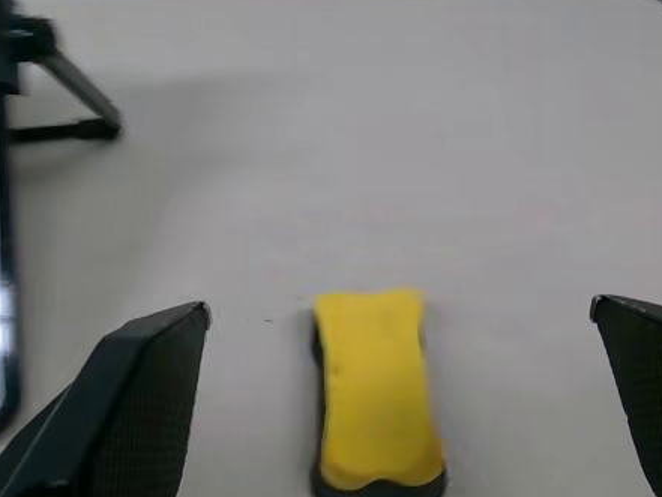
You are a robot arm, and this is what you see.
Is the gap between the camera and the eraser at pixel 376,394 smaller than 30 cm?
yes
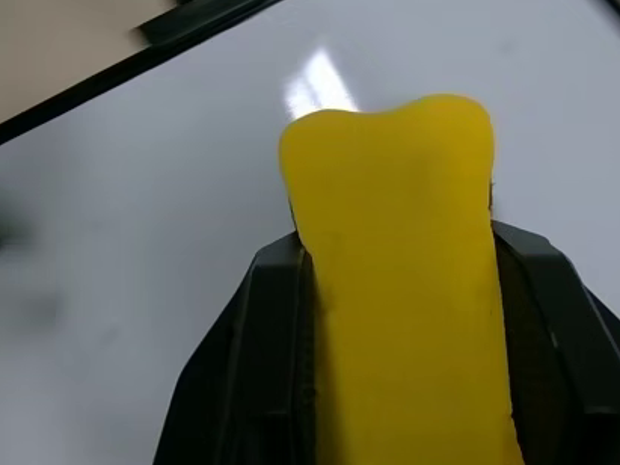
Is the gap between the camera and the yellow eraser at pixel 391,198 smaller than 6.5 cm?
no
